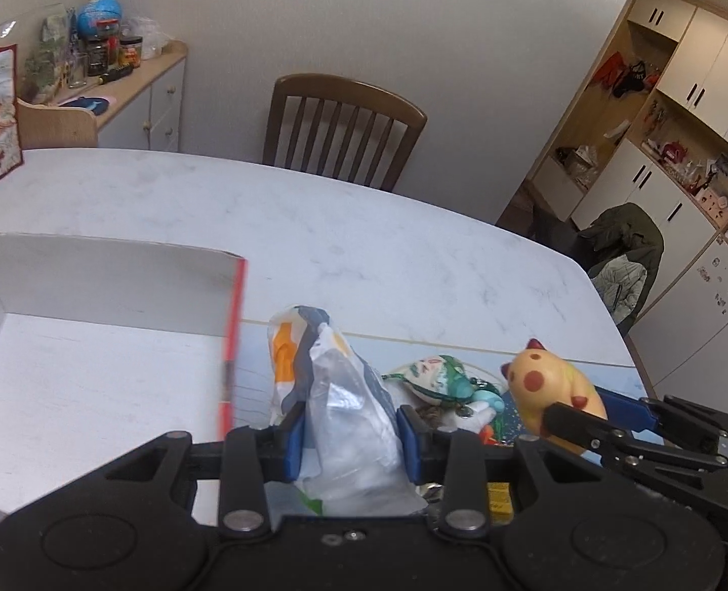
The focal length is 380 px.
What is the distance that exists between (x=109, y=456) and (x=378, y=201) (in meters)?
0.502

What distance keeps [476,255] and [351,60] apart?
2.544 feet

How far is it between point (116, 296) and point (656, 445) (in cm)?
39.7

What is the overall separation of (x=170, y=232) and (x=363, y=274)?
24.2 centimetres

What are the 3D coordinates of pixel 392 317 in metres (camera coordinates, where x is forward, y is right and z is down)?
(0.430, 0.032, 0.025)

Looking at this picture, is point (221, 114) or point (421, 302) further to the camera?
point (221, 114)

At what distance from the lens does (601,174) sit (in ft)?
7.122

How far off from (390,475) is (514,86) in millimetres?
1301

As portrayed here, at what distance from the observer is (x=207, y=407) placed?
11.36 inches

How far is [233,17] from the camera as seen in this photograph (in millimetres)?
805

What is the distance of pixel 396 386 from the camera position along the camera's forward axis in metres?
0.367

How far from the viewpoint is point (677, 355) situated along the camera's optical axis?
1.493 meters

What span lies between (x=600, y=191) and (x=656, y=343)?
111.7 centimetres

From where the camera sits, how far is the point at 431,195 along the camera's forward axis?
136.8cm

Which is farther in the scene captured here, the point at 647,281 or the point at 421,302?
the point at 647,281

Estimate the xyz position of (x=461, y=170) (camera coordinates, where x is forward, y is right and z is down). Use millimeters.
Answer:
(1295, 354, -458)

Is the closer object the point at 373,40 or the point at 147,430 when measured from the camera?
the point at 147,430

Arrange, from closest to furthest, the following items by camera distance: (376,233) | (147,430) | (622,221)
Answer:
(147,430) < (376,233) < (622,221)

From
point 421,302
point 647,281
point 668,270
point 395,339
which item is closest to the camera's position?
point 395,339

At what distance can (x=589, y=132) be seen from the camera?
2.374 metres

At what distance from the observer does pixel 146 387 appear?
279 mm

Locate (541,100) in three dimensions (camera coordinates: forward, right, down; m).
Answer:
(1.086, 0.615, -0.689)

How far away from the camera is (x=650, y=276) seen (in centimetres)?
114.8
